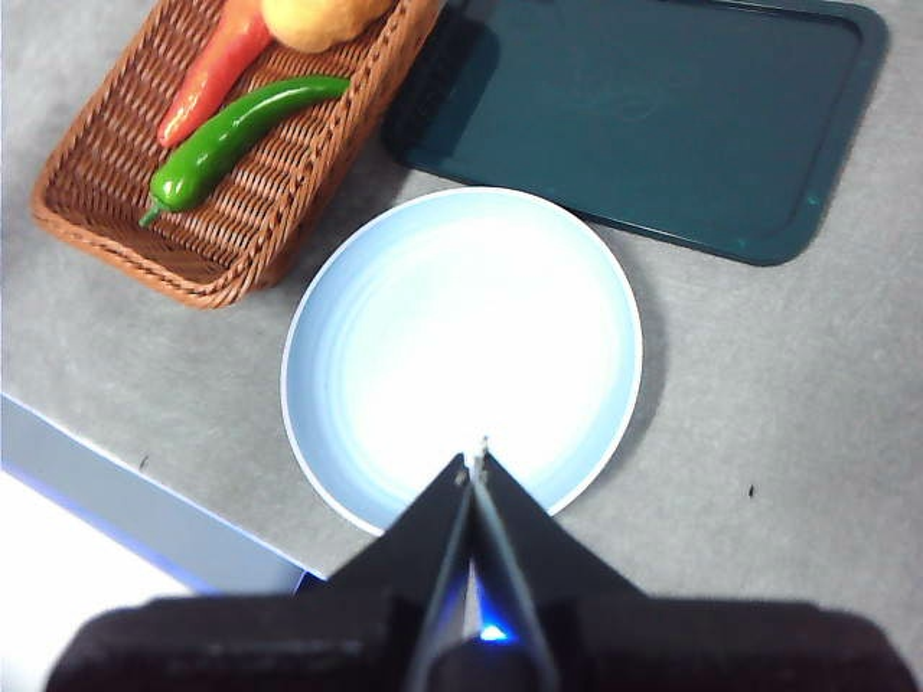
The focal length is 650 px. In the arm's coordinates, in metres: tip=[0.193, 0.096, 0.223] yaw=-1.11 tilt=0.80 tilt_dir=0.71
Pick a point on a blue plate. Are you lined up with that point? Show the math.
Blue plate: at (462, 353)
Spot straight below the gripper: (579, 574)
Error right in the picture ≈ -0.059 m
Error up in the picture ≈ 0.117 m
Picture right, in the arm's axes = (cos(yaw), sin(yaw)) = (cos(-1.11), sin(-1.11)) = (0.445, -0.896)
Picture up, in the arm's axes = (-sin(yaw), cos(yaw)) = (0.896, 0.445)
Move = error right × picture right + error up × picture up = -0.059 × (0.445, -0.896) + 0.117 × (0.896, 0.445) = (0.079, 0.105) m
Target = tip + move = (0.193, 0.096) + (0.079, 0.105) = (0.272, 0.201) m
Length of the move = √(0.079² + 0.105²) = 0.131 m
Lined up (within 0.02 m)? 0.131 ≥ 0.02, so no
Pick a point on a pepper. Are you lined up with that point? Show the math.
Pepper: at (232, 133)
Spot straight below the gripper: (579, 574)
Error right in the picture ≈ -0.205 m
Error up in the picture ≈ 0.269 m
Picture right, in the arm's axes = (cos(yaw), sin(yaw)) = (cos(-1.11), sin(-1.11)) = (0.445, -0.896)
Picture up, in the arm's axes = (-sin(yaw), cos(yaw)) = (0.896, 0.445)
Move = error right × picture right + error up × picture up = -0.205 × (0.445, -0.896) + 0.269 × (0.896, 0.445) = (0.150, 0.303) m
Target = tip + move = (0.193, 0.096) + (0.150, 0.303) = (0.343, 0.399) m
Length of the move = √(0.150² + 0.303²) = 0.338 m
Lined up (within 0.02 m)? 0.338 ≥ 0.02, so no
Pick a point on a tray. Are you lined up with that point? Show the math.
Tray: at (649, 117)
Spot straight below the gripper: (579, 574)
Error right in the picture ≈ 0.055 m
Error up in the picture ≈ 0.246 m
Picture right, in the arm's axes = (cos(yaw), sin(yaw)) = (cos(-1.11), sin(-1.11)) = (0.445, -0.896)
Picture up, in the arm's axes = (-sin(yaw), cos(yaw)) = (0.896, 0.445)
Move = error right × picture right + error up × picture up = 0.055 × (0.445, -0.896) + 0.246 × (0.896, 0.445) = (0.245, 0.060) m
Target = tip + move = (0.193, 0.096) + (0.245, 0.060) = (0.438, 0.156) m
Length of the move = √(0.245² + 0.060²) = 0.252 m
Lined up (within 0.02 m)? 0.252 ≥ 0.02, so no
